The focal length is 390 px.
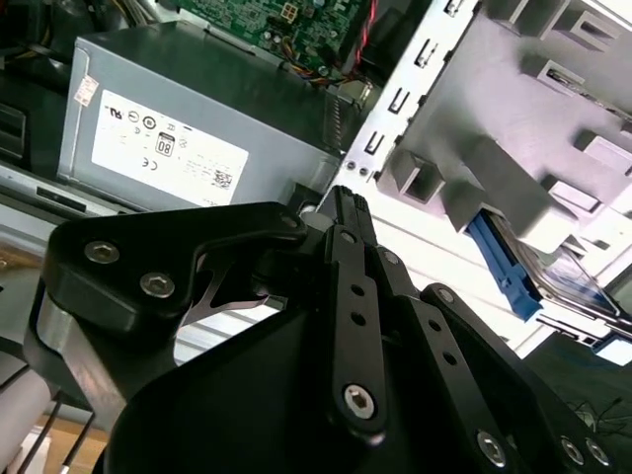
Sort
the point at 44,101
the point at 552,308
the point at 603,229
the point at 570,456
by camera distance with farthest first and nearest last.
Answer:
the point at 603,229
the point at 44,101
the point at 552,308
the point at 570,456

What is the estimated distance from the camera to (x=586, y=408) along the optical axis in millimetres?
1812

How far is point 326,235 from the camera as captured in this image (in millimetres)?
123

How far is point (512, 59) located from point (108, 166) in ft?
1.021

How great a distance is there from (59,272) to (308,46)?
0.283 metres

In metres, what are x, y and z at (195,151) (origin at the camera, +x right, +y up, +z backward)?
(-0.064, 0.044, -0.208)

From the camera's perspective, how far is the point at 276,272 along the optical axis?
0.111 meters

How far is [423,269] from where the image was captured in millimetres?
439

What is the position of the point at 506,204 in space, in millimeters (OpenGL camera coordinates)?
(136, 21, -277)

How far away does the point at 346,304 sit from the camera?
8.7 cm

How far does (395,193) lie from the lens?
0.384m

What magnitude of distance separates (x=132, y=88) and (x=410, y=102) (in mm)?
134

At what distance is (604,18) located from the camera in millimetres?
296

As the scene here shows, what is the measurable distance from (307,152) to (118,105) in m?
0.098

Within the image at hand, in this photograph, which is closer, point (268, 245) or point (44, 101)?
point (268, 245)

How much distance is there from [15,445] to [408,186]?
45.4 centimetres

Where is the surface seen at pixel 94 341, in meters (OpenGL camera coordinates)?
(-0.040, -0.020, -0.071)

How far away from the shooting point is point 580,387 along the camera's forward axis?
5.693 feet

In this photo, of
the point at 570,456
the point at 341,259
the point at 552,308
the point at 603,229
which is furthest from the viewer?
the point at 603,229

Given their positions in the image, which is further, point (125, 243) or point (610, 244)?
point (610, 244)

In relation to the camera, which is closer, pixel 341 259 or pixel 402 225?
pixel 341 259

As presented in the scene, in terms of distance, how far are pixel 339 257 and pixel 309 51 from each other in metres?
0.249

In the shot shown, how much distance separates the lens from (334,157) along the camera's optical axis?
0.206 meters
